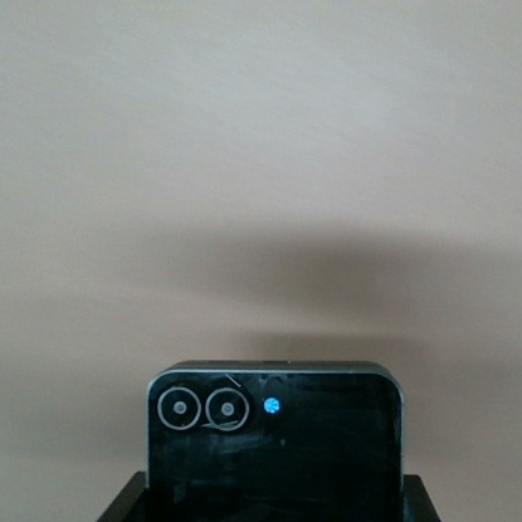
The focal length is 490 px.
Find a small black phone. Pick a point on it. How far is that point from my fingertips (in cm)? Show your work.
Where the fingertips would meet: pixel (277, 491), depth ≈ 16.4 cm
Small black phone: pixel (274, 458), depth ≈ 13.1 cm
Forward = object depth - fingertip depth = 13.1 - 16.4 = -3.3 cm
Right of the fingertips ≈ 0.1 cm
Down from the fingertips ≈ -2.1 cm
Straight-line distance = sqrt(forward^2 + right^2 + down^2) = sqrt((-3.3)^2 + 0.1^2 + (-2.1)^2) = 3.9 cm
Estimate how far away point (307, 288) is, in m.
0.225
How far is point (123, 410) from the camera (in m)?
0.245
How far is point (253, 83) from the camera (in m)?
0.202
